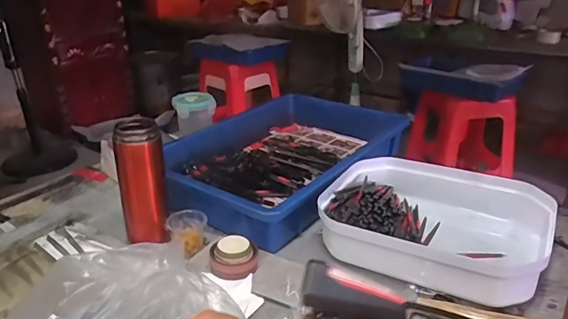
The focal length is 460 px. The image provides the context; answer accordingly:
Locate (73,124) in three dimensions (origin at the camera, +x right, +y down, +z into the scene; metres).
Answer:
(-1.201, -0.200, 2.620)

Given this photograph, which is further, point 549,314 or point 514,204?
point 514,204

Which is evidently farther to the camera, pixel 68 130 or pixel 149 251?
pixel 68 130

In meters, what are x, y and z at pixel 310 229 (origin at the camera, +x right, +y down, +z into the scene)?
(0.038, 0.100, 0.656)

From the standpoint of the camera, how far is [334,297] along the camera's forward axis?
304mm

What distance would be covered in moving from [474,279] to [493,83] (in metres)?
1.447

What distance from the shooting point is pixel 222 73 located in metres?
2.265

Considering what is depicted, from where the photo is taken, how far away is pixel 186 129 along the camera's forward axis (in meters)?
0.941

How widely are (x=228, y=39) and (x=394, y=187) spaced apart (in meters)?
2.072

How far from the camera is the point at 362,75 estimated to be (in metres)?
2.544

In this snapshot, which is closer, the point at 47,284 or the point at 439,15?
the point at 47,284

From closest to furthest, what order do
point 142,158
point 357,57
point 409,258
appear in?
point 409,258 < point 142,158 < point 357,57

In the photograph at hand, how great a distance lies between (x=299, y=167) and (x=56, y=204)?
40.0 cm

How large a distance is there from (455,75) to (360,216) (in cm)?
135.9

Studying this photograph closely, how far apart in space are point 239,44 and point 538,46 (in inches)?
58.82

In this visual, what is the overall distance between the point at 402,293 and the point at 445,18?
2375mm

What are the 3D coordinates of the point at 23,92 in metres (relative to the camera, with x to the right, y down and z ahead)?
(-1.356, -0.350, 2.393)

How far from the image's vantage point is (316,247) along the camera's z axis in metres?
0.629

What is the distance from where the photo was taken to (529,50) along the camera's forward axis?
1.980 metres

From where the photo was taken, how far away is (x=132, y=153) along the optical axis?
0.566m

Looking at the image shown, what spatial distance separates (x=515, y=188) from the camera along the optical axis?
0.629 metres

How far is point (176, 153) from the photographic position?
78.2 centimetres

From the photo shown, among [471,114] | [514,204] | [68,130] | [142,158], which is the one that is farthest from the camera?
[68,130]
